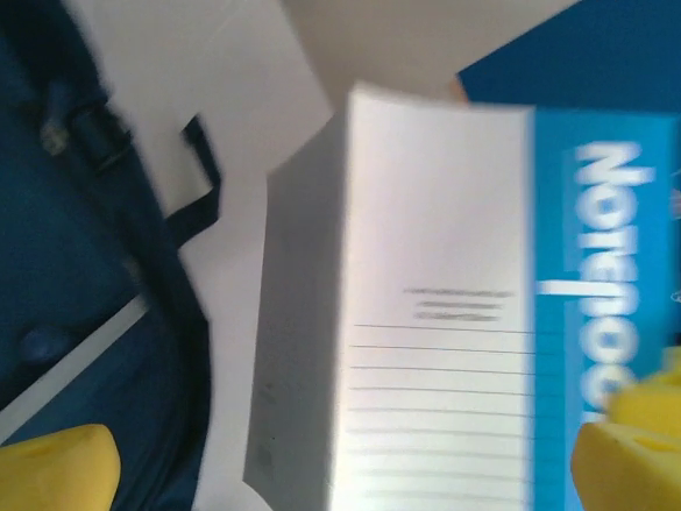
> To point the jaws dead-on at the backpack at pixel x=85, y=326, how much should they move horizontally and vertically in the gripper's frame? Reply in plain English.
The alignment correction needed for the backpack at pixel x=85, y=326 in gripper coordinates is 0.119 m left and 0.042 m down.
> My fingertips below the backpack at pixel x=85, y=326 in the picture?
Yes.
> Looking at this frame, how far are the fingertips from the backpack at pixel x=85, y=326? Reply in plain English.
Straight-line range from the fingertips to the backpack at pixel x=85, y=326: 0.165 m.
